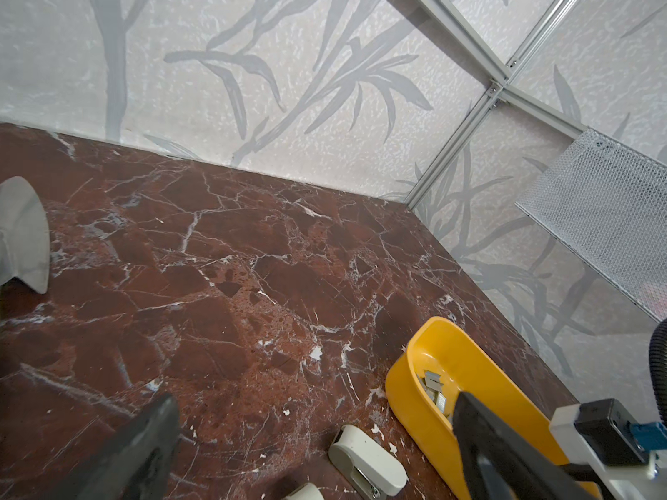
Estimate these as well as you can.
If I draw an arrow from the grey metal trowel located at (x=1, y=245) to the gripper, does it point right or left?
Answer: Right.
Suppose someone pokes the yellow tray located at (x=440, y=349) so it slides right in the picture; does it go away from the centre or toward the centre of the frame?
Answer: Away from the centre.
